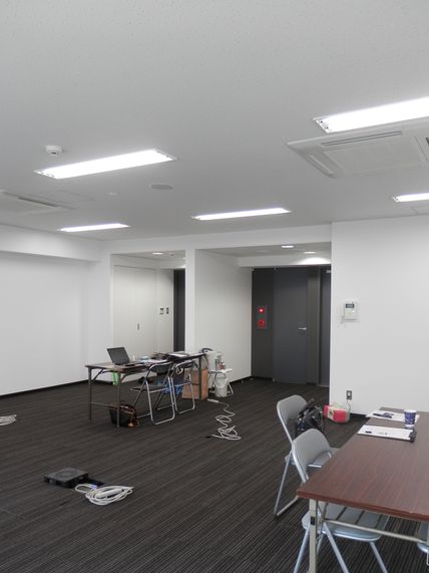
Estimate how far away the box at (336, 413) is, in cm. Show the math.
Edge pixels: (323, 412), (349, 417)
Real size ≈ 34.6 cm
Size in pixels = √((349 − 323)² + (417 − 412)²) = 26 px
Focal length ≈ 460 px
Depth = focal length × real size / size in pixels = 460 × 34.6 / 26 = 612.2 cm
